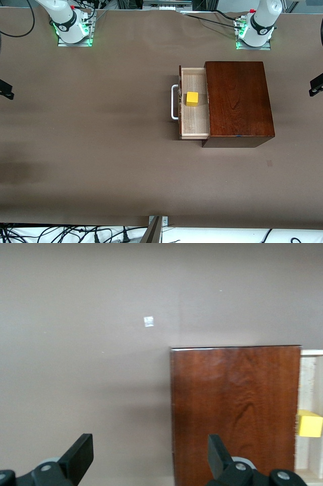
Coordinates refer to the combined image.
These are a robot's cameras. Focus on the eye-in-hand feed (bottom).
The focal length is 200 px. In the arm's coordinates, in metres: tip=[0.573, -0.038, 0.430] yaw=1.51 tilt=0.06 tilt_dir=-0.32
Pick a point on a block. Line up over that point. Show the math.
Block: pixel (309, 424)
Where the gripper would land: (161, 366)
Offset right in the image ≈ 0.339 m
Offset up in the image ≈ -0.115 m
Image right, in the arm's axes = (cos(yaw), sin(yaw)) = (cos(1.51), sin(1.51)) = (0.061, 0.998)
Image up, in the arm's axes = (-sin(yaw), cos(yaw)) = (-0.998, 0.061)
Move = offset right × image right + offset up × image up = 0.339 × (0.061, 0.998) + (-0.115) × (-0.998, 0.061) = (0.135, 0.331) m
New position = tip + move = (0.573, -0.038) + (0.135, 0.331) = (0.708, 0.293) m
Length of the move = √(0.135² + 0.331²) = 0.357 m
Lined up to begin with (within 0.02 m)? 0.357 ≥ 0.02, so no
